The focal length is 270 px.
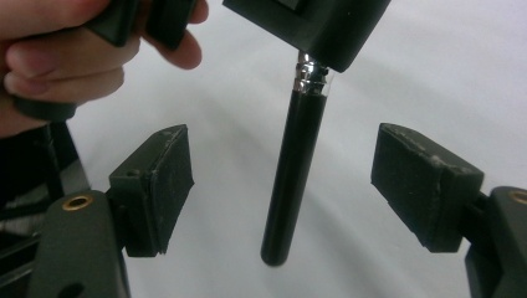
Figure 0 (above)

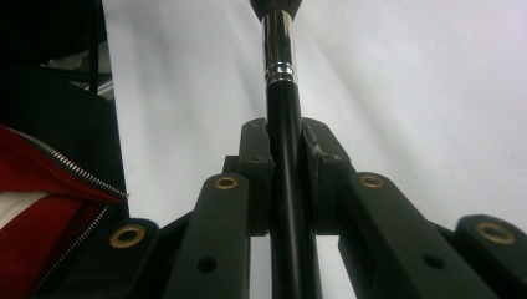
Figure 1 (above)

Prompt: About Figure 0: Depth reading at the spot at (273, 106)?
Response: By my estimate, the spot at (273, 106) is 0.233m from the camera.

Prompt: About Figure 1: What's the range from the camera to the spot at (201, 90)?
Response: The spot at (201, 90) is at a depth of 0.228m.

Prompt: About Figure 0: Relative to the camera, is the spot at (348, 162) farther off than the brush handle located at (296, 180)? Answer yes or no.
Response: Yes

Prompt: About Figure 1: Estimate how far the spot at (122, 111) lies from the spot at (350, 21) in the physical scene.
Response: Measured point to point, the spot at (350, 21) and the spot at (122, 111) are 0.210m apart.

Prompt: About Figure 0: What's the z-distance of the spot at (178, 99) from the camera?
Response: The camera is separated from the spot at (178, 99) by 0.279m.

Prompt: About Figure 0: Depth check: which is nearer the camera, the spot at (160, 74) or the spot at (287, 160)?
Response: Of the two, the spot at (160, 74) and the spot at (287, 160), the one nearest the camera is the spot at (287, 160).

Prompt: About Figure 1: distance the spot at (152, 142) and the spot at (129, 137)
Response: The spot at (152, 142) and the spot at (129, 137) sit about 0.024m from each other.

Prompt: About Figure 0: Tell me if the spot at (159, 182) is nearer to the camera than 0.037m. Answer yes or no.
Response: No

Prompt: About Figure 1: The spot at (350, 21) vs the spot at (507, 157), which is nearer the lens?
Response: The spot at (350, 21) and the spot at (507, 157) differ in depth, and the closer of them is the spot at (507, 157).

